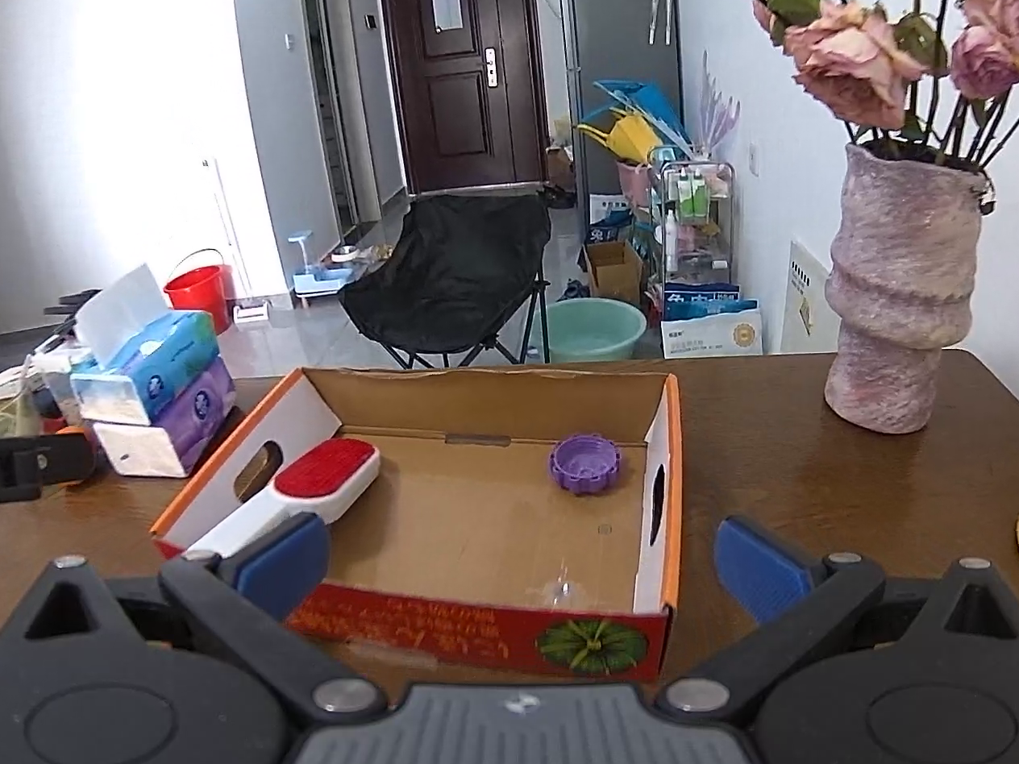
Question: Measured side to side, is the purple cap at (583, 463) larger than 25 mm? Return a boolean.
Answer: true

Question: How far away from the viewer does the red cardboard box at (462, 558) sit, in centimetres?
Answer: The camera is 40.2 cm from the red cardboard box at (462, 558).

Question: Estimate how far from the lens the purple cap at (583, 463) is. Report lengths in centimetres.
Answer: That's 45.2 cm.

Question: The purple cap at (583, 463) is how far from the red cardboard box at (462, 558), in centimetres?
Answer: Around 11.7 cm.

